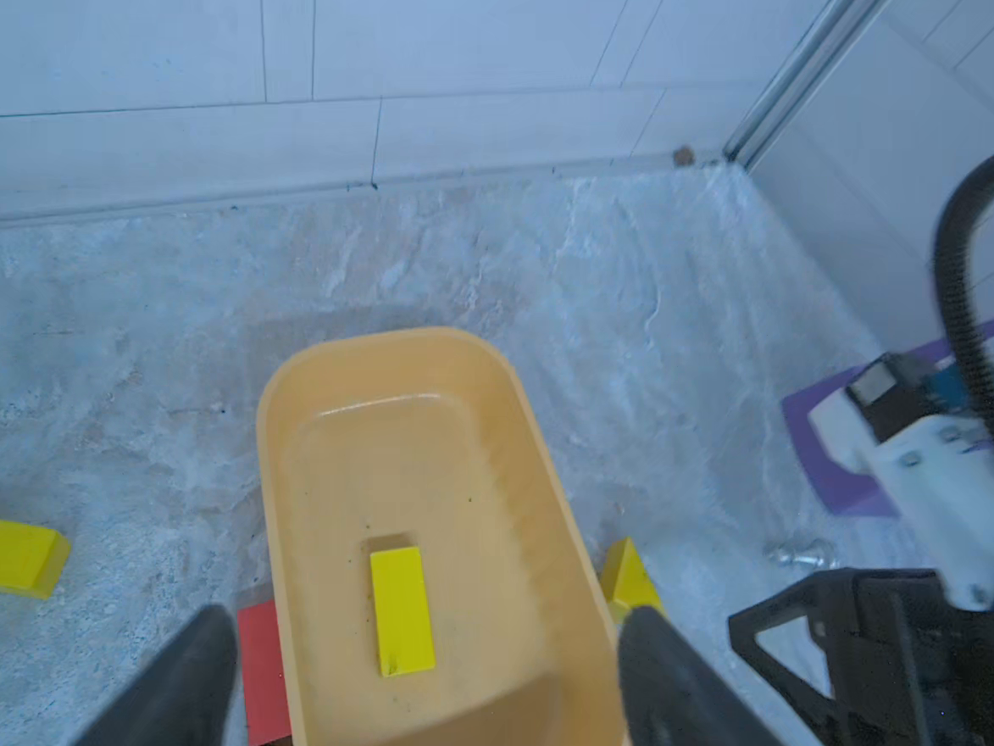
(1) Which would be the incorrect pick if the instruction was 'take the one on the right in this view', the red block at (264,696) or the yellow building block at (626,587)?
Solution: The red block
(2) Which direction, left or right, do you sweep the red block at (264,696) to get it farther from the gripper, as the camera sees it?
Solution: Left
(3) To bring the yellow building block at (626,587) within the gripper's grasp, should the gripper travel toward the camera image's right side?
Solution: Yes
